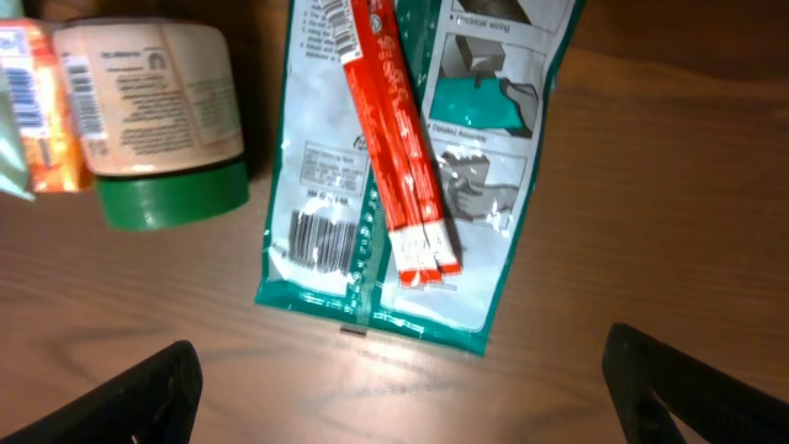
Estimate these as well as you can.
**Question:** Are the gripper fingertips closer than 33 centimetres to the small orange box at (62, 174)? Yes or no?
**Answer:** Yes

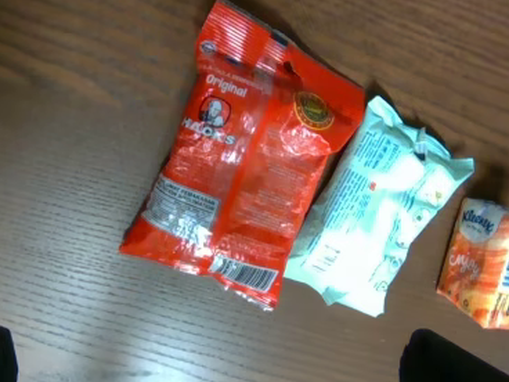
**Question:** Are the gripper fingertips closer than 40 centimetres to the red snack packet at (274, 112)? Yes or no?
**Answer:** Yes

